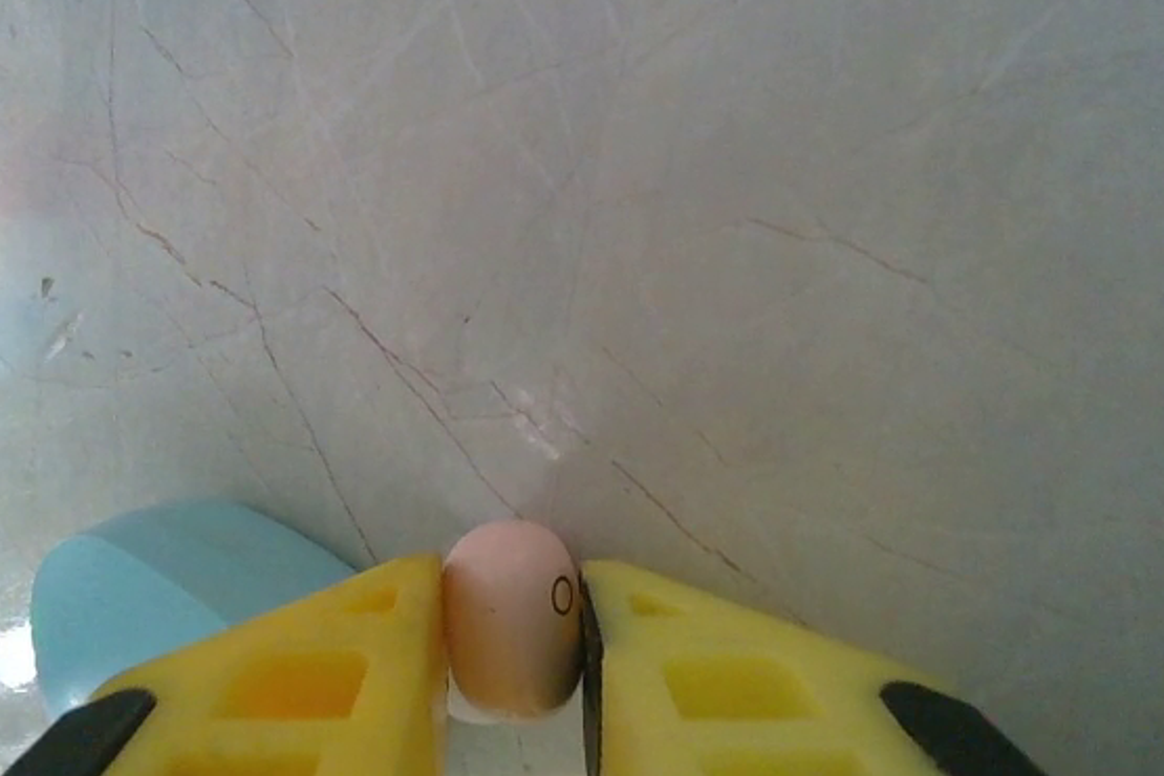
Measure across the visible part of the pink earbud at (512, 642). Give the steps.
Real size ~ 2.1 cm
Edges: (512, 519), (512, 720)
Apparent size = 720 - 519 = 201 px
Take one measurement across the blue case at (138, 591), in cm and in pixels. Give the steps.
Real size ~ 3.8 cm
Edges: (33, 641), (281, 523)
Apparent size = sqrt((281 - 33)**2 + (641 - 523)**2) = 275 px
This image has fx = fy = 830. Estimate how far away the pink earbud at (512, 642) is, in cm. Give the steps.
Distance = focal length * real size / apparent size = 830 * 2.1 / 201 = 8.7 cm
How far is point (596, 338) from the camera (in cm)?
9.1
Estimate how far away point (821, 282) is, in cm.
7.8
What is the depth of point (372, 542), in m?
0.113
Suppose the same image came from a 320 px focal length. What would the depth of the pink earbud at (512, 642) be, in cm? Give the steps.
Distance = focal length * real size / apparent size = 320 * 2.1 / 201 = 3.3 cm
